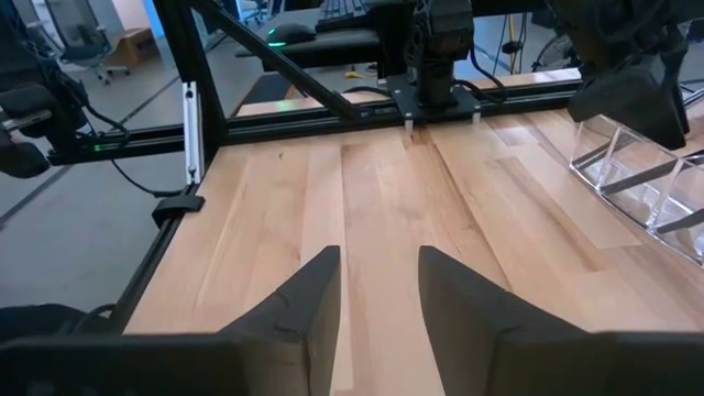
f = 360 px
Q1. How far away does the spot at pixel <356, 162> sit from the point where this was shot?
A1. approximately 497mm

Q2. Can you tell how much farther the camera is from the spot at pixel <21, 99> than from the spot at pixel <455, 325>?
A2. approximately 427mm

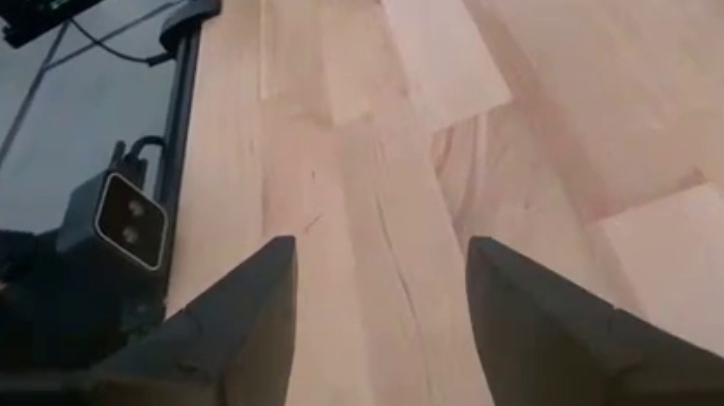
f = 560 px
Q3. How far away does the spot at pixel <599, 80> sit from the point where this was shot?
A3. approximately 257mm

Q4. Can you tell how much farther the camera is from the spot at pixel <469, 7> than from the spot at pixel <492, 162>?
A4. approximately 72mm

